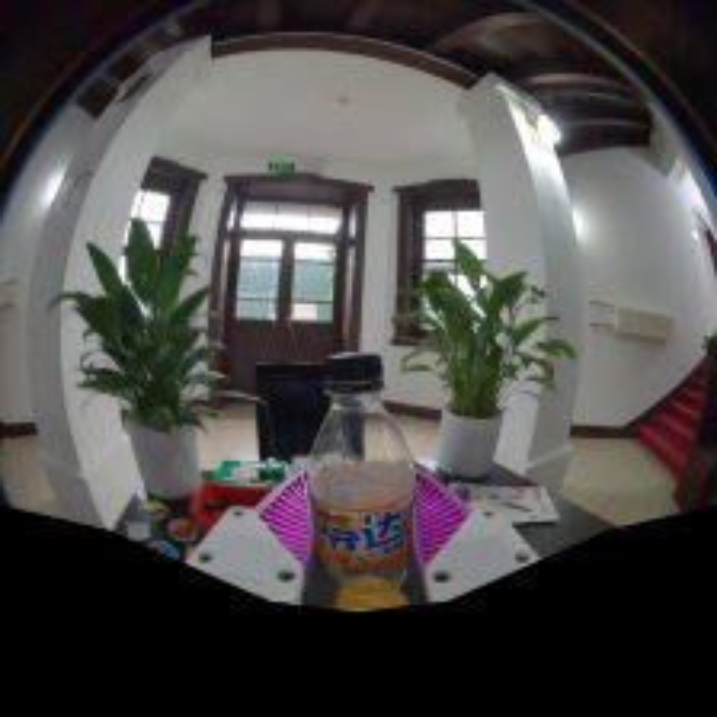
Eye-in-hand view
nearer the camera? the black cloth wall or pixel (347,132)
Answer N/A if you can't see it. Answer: N/A
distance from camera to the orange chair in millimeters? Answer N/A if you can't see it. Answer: N/A
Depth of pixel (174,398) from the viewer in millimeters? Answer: Maybe 445 millimetres.
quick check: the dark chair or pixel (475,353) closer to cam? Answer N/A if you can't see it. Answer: Pixel (475,353) is closer to the camera.
